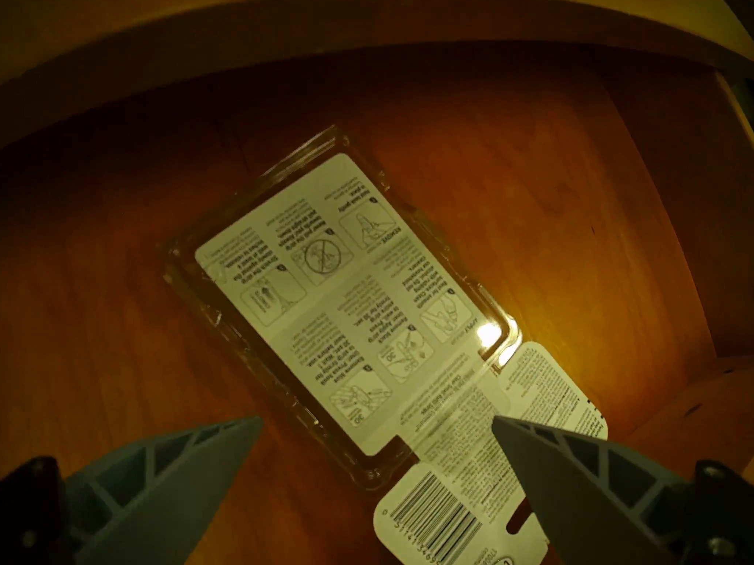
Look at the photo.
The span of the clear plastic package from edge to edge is 4 inches.
